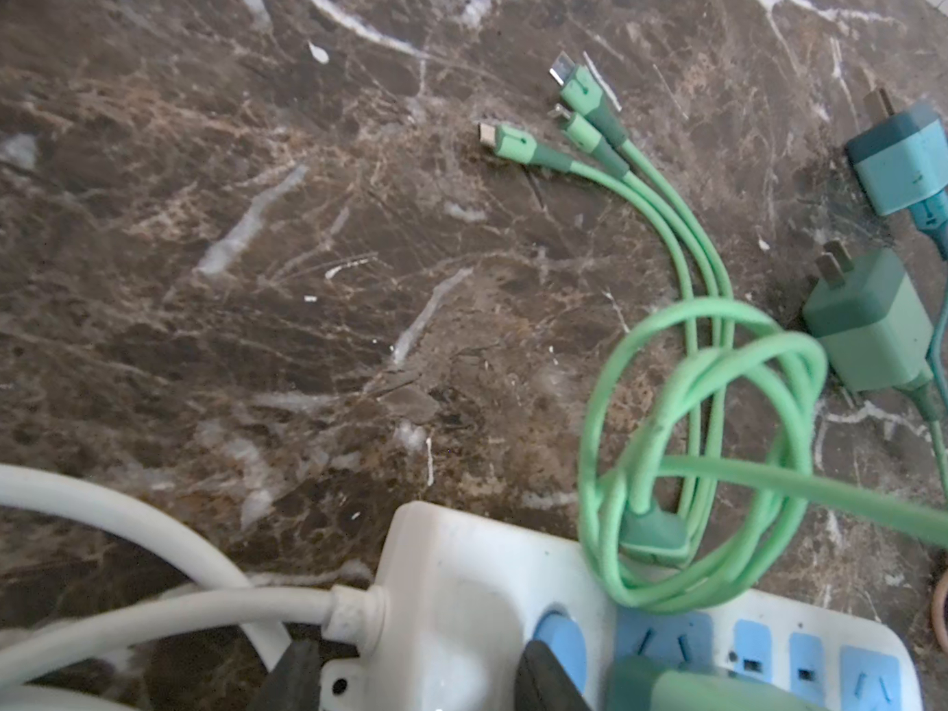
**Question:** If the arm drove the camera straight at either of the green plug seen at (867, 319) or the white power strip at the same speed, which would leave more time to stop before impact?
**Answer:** the green plug

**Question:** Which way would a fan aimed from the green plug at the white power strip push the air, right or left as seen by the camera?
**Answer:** left

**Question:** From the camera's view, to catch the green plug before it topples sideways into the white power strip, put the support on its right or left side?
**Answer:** left

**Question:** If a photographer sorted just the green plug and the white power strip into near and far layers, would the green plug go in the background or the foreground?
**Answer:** the background

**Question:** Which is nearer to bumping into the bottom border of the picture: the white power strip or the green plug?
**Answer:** the white power strip

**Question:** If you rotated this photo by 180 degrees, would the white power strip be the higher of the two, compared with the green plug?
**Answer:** yes

